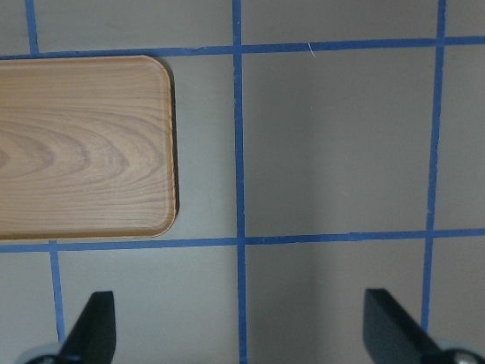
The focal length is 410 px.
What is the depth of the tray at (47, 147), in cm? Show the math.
True size ≈ 22.5 cm
Opposite edges: (46, 60), (51, 239)
Size in pixels = √((51 − 46)² + (239 − 60)²) = 179 px
Distance from the camera = focal length × true size ÷ size in pixels = 410 × 22.5 ÷ 179 = 51.5 cm
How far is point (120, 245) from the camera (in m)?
0.525
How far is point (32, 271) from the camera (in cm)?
53.1
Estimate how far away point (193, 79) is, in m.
0.492
